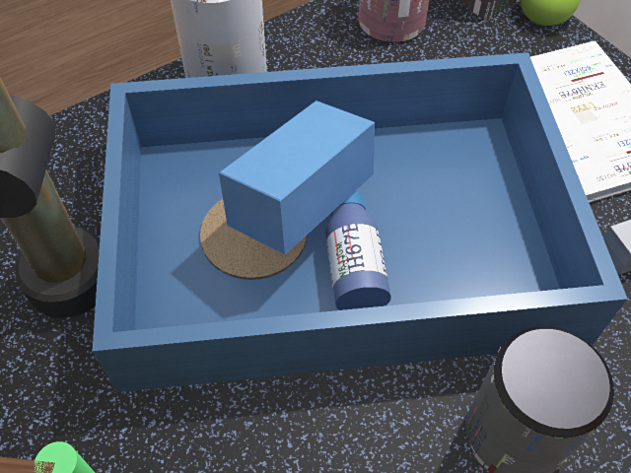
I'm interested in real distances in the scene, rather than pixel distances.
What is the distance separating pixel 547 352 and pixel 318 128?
0.25 m

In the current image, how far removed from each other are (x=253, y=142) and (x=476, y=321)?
0.29m

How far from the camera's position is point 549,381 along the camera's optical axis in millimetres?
443

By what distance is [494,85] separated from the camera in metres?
0.67

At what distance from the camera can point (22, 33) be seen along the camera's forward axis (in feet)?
6.99

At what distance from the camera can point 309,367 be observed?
1.819 ft

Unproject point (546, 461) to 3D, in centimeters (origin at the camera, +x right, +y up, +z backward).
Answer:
(15.1, -14.7, -46.8)

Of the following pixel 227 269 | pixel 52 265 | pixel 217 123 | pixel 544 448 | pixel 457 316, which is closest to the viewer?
pixel 544 448

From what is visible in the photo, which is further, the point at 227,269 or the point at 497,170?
the point at 497,170

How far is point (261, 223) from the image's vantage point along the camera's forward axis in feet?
1.81

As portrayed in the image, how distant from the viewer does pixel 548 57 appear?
0.74 m

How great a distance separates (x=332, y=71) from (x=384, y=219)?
14.1 cm

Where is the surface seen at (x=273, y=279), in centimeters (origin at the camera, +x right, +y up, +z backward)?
(-3.6, -3.6, -60.8)

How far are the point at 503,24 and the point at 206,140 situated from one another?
0.36 meters

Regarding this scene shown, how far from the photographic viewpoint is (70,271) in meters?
0.56

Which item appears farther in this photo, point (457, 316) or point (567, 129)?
point (567, 129)

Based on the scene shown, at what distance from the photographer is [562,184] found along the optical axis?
1.903ft
